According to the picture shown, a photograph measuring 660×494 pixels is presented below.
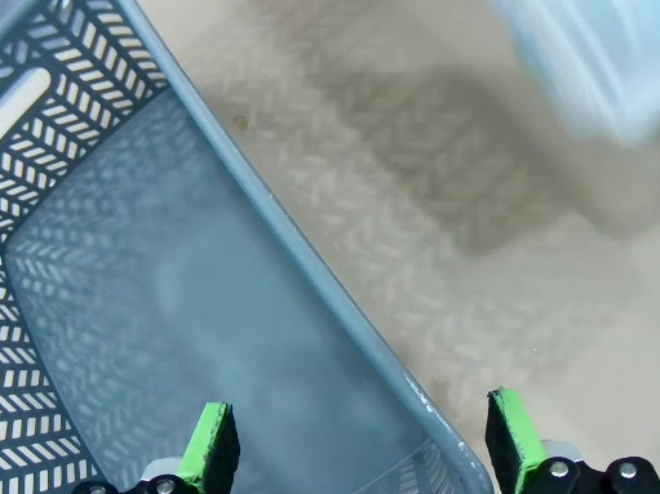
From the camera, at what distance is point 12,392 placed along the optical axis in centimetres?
23.0

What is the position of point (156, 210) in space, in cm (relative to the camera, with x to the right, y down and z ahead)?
(-11.1, -2.2, 28.6)

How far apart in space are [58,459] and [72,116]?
21.8 centimetres

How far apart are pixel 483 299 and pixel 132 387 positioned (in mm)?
217

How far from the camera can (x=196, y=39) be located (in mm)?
309

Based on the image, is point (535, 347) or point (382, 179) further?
point (382, 179)

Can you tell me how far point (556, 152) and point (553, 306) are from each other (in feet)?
0.291

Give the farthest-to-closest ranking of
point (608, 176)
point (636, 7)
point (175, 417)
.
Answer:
point (175, 417) > point (608, 176) > point (636, 7)

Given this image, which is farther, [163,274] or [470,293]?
[163,274]

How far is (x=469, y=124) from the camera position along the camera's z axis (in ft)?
0.853

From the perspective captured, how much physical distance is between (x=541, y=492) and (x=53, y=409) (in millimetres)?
290

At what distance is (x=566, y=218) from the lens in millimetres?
241

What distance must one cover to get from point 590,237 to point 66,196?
346 mm

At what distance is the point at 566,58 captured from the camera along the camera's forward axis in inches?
6.23

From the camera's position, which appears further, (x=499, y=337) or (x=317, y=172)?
(x=317, y=172)

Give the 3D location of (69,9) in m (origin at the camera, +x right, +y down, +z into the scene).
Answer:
(-0.143, -0.127, 0.204)

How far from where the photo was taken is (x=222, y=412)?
12.1cm

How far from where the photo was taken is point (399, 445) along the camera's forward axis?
0.235 m

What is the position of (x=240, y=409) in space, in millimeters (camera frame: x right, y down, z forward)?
(-51, 93, 255)

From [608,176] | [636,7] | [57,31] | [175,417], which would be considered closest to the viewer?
[636,7]

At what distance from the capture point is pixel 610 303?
8.98 inches

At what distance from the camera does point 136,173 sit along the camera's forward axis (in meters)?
0.294

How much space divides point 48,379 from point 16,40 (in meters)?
0.220
